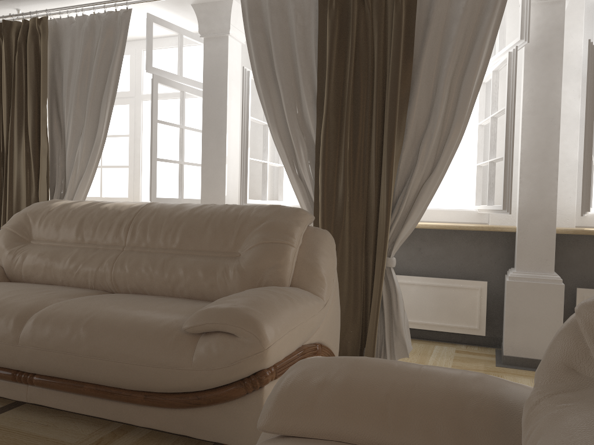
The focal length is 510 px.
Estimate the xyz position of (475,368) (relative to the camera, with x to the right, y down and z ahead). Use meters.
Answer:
(1.01, 0.83, 2.92)

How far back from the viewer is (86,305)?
208cm

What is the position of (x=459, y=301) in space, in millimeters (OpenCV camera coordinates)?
(1056, 515, 3349)

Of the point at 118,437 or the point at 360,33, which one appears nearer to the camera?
the point at 118,437

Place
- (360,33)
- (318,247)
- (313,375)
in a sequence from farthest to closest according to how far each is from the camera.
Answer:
(360,33) → (318,247) → (313,375)

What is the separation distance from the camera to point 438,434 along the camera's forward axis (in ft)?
2.97

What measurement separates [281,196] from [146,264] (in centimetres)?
168

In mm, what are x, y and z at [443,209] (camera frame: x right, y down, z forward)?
(1023, -91, 3592)

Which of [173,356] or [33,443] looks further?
[33,443]

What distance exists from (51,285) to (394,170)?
186cm

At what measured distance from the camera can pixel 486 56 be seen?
106 inches

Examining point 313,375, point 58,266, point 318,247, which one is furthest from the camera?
point 58,266

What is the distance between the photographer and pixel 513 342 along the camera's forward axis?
296cm

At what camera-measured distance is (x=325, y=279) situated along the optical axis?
7.61 ft

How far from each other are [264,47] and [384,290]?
1637 mm

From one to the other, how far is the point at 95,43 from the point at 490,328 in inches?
131

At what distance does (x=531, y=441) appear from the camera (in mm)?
730

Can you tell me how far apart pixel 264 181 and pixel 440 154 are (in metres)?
1.33

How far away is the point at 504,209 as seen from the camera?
2.84m

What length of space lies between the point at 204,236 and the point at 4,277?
1.20 meters

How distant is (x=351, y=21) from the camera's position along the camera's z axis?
287 cm

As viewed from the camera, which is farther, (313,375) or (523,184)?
(523,184)

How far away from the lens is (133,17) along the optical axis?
3.92 metres
